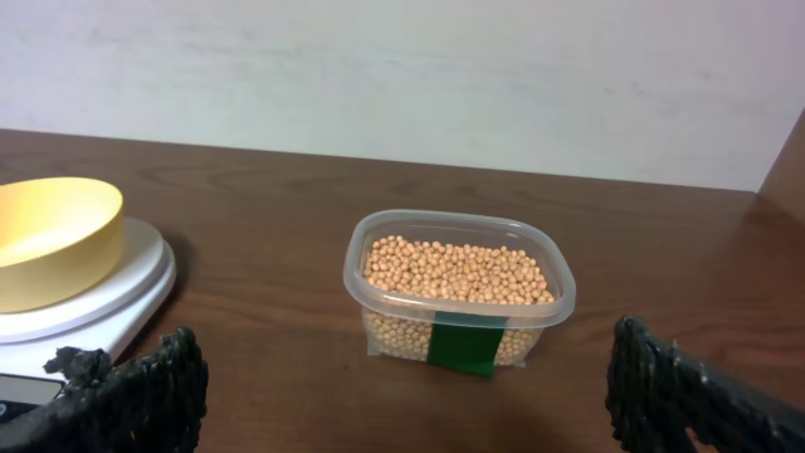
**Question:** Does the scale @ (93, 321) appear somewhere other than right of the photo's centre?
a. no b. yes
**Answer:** b

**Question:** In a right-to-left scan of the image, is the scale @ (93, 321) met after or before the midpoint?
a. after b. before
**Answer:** a

